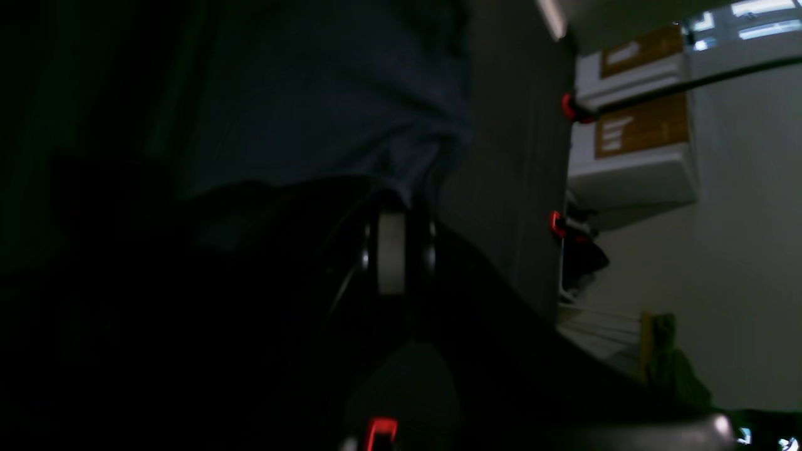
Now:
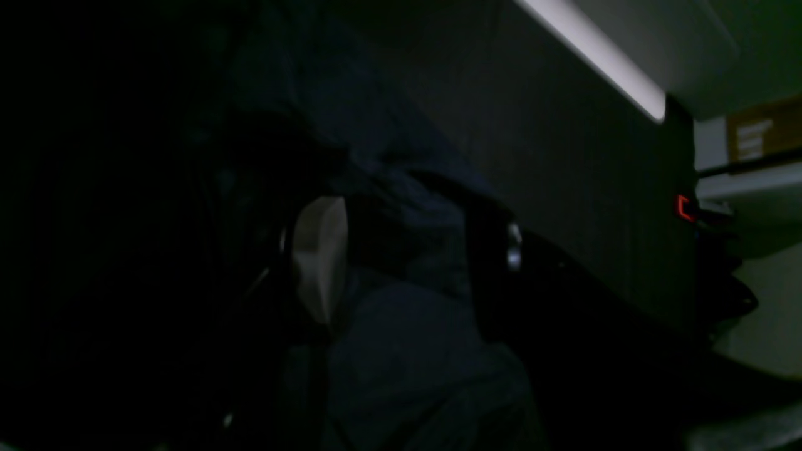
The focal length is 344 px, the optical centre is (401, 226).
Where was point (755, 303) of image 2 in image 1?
[607, 262]
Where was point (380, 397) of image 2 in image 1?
[385, 86]
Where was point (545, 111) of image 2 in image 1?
out of view
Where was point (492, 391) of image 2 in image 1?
[449, 139]
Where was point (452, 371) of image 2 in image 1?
[427, 106]
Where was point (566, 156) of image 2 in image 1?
[503, 25]
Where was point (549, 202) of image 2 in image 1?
[491, 47]
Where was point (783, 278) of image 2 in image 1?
[624, 244]
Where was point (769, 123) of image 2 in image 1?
[630, 119]
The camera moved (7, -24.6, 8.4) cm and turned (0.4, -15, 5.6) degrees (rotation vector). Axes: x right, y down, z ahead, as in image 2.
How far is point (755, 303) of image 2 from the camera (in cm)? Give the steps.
In image 1: (607, 262)
Lens distortion: small
With the camera's turn undone = (607, 262) rotated by (-0.4, 15, -5.6) degrees = (760, 243)
Shift in y = 243 − 303 = -60 px
Pixels from centre = 243 − 226 = 17 px
Depth = (focal length × move down − pixels from centre × move ahead) / shift = (344 × (-24.6) − 17 × 8.4) / (-60) = (-8462.4 − 142.8) / (-60) = -8605.2 / (-60) = 143.4 cm
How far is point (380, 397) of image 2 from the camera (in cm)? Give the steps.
In image 1: (385, 86)
Lens distortion: small
With the camera's turn undone = (385, 86) rotated by (-0.4, 15, -5.6) degrees = (462, 84)
Shift in y = 84 − 397 = -313 px
Pixels from centre = 84 − 226 = -142 px
Depth = (focal length × move down − pixels from centre × move ahead) / shift = (344 × (-24.6) − (-142) × 8.4) / (-313) = (-8462.4 − (-1192.8)) / (-313) = -7269.6 / (-313) = 23.2 cm
